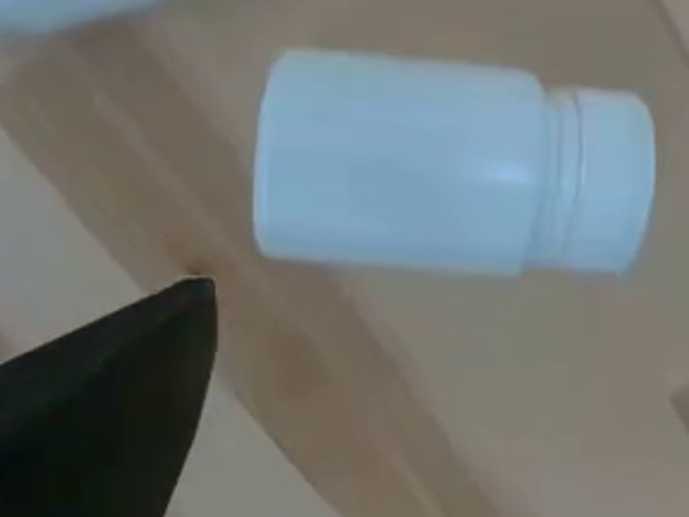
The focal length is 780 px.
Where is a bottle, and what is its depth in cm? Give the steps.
Pixel: (443, 168)
Edge pixels: (256, 150), (652, 185)
Size in the image = sqrt((652 - 256)^2 + (185 - 150)^2) = 398 px
Real size: about 6.9 cm
Distance from the camera = focal length * real size / size in the image = 780 * 6.9 / 398 = 13.5 cm
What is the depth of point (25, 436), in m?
0.066
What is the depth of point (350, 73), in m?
0.137
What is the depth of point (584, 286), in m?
0.183
